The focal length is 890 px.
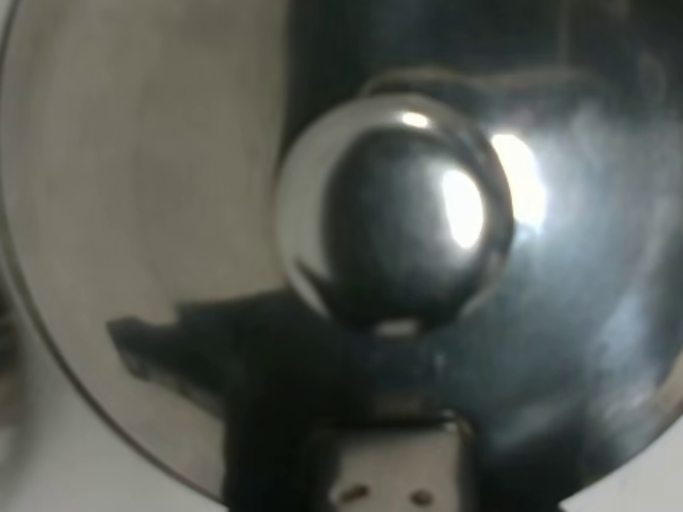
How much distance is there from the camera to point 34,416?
205mm

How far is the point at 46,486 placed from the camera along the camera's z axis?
0.691 ft

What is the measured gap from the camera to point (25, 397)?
0.669 ft

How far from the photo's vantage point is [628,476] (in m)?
0.183

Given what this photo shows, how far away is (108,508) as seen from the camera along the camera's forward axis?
21.0cm

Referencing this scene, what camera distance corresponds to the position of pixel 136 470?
0.672 ft

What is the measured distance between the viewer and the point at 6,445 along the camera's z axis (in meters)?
0.208
